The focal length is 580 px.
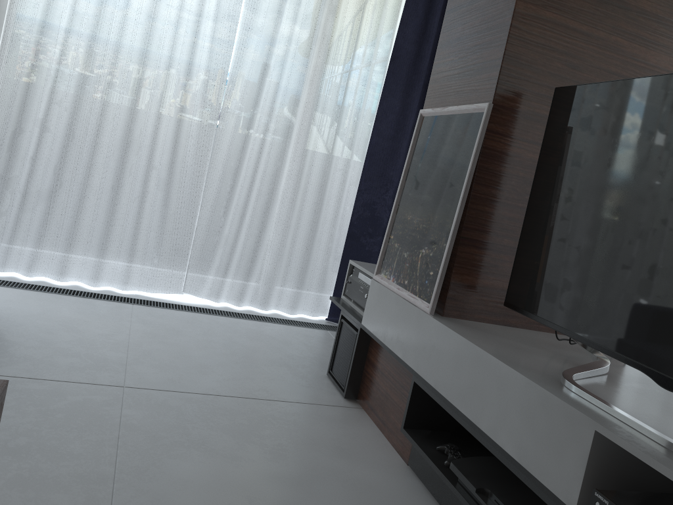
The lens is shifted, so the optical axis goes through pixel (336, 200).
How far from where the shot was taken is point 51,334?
2.34 meters

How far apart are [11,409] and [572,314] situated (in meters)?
1.61

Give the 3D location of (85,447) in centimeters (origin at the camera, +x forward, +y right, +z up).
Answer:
(158, -68, -67)

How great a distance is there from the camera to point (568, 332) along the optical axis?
155 centimetres

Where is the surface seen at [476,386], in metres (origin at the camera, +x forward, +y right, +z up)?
(1.54, 0.37, -0.49)

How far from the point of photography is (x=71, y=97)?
301cm

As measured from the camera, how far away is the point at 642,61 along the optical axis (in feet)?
6.62

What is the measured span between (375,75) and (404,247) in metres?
1.66

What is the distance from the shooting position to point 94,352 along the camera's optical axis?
2258 mm

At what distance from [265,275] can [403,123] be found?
1238 millimetres

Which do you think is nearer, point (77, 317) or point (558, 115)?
point (558, 115)

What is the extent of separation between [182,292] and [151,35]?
1.41 meters

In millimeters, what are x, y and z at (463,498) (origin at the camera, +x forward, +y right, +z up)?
(1502, 329, -771)

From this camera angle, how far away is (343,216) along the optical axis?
3.58 metres

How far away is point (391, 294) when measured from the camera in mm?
2135

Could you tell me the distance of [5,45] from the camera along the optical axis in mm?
2887

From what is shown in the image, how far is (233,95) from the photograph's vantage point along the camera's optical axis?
3254 millimetres

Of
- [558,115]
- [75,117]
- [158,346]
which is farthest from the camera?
[75,117]

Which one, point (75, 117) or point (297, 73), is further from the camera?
point (297, 73)

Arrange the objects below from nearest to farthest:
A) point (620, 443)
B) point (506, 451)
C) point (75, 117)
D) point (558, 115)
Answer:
1. point (620, 443)
2. point (506, 451)
3. point (558, 115)
4. point (75, 117)

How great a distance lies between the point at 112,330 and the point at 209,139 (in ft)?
3.86

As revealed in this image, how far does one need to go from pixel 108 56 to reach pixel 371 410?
7.26 feet
